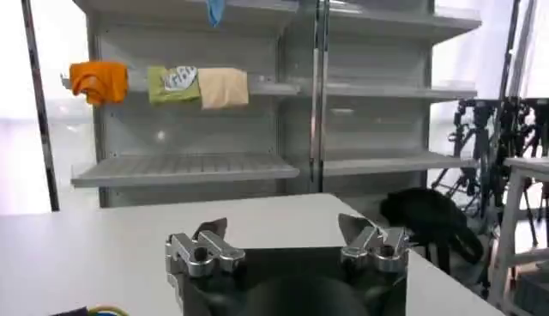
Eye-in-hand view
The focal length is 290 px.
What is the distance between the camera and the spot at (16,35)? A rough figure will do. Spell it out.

One hundred forty-six centimetres

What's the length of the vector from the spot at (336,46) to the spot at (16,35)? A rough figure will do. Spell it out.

One hundred sixty-eight centimetres

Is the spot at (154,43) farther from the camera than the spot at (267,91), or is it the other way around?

The spot at (154,43)

